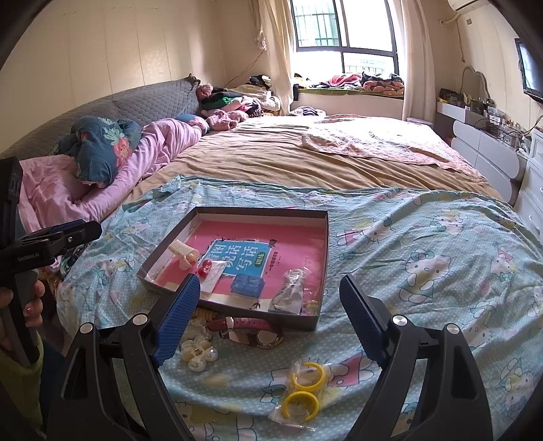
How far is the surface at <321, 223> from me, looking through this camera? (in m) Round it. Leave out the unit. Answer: 0.40
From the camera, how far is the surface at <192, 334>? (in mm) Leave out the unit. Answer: 238
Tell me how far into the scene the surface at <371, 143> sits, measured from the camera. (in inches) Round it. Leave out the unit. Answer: 32
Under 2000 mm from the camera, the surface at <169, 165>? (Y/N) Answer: Y
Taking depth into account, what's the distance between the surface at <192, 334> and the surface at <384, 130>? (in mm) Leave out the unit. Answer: 1301
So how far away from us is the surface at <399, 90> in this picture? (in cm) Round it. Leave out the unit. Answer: 185
